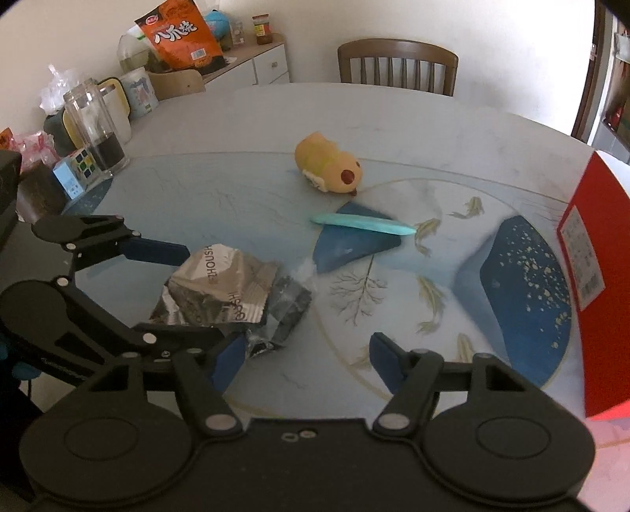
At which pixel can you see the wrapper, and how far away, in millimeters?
[221,284], 179 millimeters

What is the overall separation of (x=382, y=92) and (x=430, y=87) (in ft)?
2.179

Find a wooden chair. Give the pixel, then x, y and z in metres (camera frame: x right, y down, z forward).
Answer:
[397, 49], at (0.331, -0.803, 0.818)

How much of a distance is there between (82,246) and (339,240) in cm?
20.6

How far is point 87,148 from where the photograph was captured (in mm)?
367

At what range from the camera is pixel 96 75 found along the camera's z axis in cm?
55.7

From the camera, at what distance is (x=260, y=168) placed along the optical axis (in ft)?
1.121

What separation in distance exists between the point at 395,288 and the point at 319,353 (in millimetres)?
77

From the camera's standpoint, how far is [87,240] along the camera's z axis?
0.164m

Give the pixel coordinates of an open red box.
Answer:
(590, 276)

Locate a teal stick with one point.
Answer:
[362, 225]

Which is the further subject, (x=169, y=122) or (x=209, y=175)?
(x=169, y=122)

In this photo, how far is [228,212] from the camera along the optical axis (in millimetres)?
297

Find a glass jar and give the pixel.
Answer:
(99,130)

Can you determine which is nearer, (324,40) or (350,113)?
(350,113)

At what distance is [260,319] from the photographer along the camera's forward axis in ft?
0.521

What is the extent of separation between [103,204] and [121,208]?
55 millimetres

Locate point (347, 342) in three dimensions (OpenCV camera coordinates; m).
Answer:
(0.027, 0.051, 0.198)

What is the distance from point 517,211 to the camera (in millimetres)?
259

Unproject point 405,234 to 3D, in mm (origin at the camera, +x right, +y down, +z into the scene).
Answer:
(87, -30, 249)

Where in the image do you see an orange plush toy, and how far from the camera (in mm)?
[329, 167], 264 mm

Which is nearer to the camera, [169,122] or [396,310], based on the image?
[396,310]

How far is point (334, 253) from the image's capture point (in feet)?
0.809
